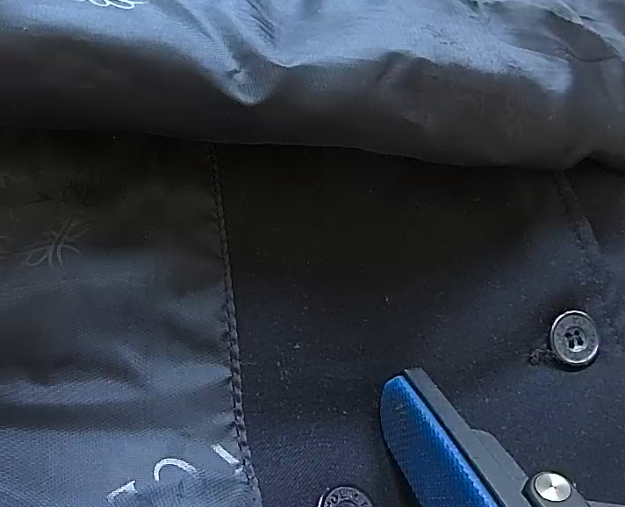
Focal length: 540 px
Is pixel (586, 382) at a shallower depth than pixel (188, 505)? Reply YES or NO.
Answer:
NO
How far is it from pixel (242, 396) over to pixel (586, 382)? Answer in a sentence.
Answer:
The straight-line distance between pixel (242, 396) and pixel (586, 382) is 0.087 m.
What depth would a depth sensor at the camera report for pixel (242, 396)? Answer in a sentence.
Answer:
The distance between the camera and pixel (242, 396) comes out to 0.101 m.
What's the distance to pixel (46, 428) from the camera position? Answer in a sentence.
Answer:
In this image, the depth of pixel (46, 428) is roughly 0.088 m.
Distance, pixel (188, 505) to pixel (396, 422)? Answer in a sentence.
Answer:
A straight line from pixel (188, 505) to pixel (396, 422) would be 0.043 m long.
